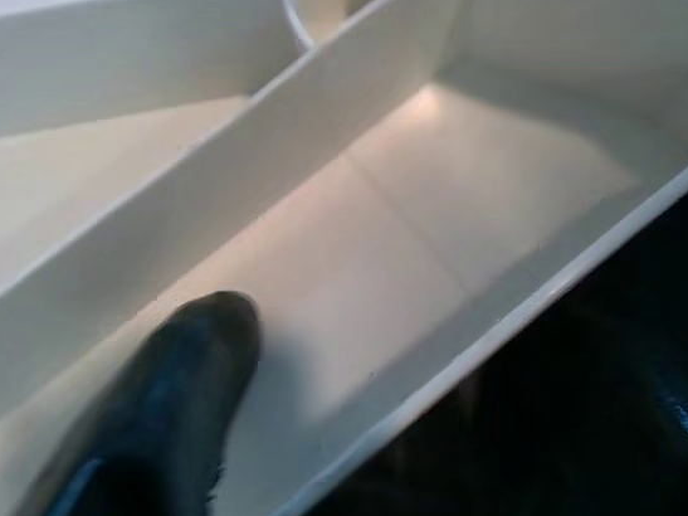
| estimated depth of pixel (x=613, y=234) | 3.1 inches |
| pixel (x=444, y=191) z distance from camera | 4.7 inches |
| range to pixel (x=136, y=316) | 4.5 inches |
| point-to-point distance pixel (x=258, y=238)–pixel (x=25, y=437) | 2.6 inches |
